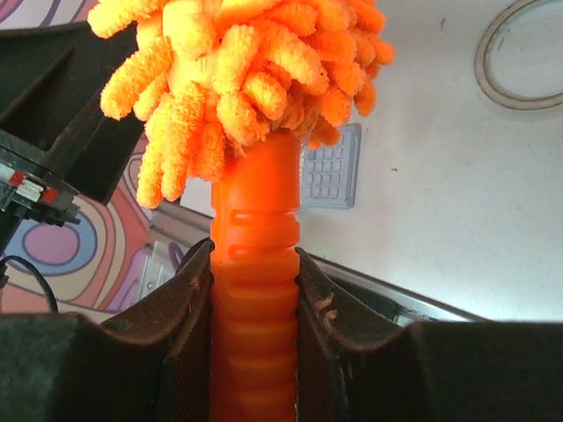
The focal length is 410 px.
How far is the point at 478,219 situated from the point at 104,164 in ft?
0.924

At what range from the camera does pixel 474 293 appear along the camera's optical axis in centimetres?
32.5

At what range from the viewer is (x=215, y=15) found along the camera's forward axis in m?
0.089

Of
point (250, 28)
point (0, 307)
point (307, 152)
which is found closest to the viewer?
point (250, 28)

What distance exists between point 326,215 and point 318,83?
33.2 cm

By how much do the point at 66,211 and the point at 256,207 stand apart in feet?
0.459

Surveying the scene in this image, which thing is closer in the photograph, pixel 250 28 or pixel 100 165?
pixel 250 28

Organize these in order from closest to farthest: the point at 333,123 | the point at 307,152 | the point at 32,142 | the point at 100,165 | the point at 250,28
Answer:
the point at 250,28, the point at 333,123, the point at 32,142, the point at 100,165, the point at 307,152

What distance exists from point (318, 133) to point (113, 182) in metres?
0.193

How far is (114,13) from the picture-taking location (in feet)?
0.308

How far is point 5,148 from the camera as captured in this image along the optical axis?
139 millimetres

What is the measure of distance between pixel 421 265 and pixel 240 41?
0.309 meters

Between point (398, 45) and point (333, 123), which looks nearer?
point (333, 123)

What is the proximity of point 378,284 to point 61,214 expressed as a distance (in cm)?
27.5

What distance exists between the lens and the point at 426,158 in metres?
0.362

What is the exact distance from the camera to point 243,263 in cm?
10.3

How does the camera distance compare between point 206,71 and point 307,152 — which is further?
point 307,152

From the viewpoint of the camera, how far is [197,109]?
9.2 centimetres

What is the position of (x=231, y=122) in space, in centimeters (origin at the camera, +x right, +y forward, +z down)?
(-1.1, 9.0, -2.0)

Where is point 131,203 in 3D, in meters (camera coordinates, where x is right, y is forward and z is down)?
(-0.225, 0.602, -0.011)

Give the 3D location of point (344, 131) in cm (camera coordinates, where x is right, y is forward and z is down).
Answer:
(6.2, 40.5, -7.8)

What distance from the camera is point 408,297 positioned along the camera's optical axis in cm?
35.8

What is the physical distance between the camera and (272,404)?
10.2 centimetres
